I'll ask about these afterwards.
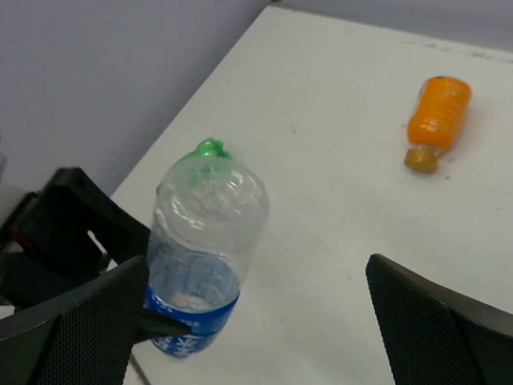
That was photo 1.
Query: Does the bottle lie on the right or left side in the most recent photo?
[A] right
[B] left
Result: A
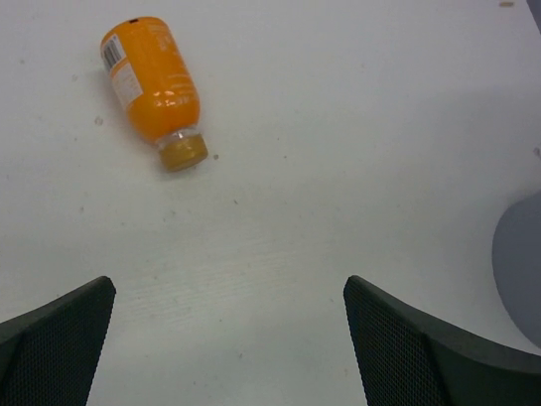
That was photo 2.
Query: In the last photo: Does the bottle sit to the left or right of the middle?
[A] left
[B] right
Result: A
